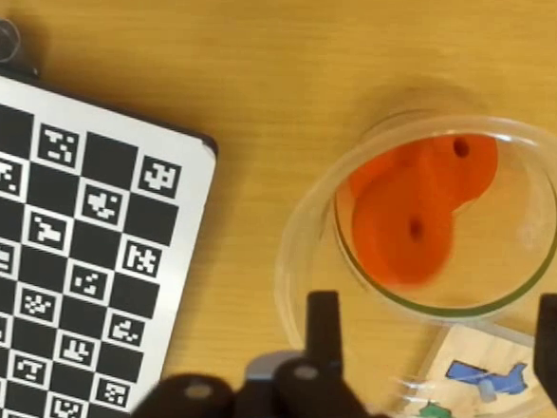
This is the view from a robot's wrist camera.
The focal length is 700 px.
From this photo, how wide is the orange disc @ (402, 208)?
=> 0.037 m
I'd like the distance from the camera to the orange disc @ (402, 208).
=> 0.249 m
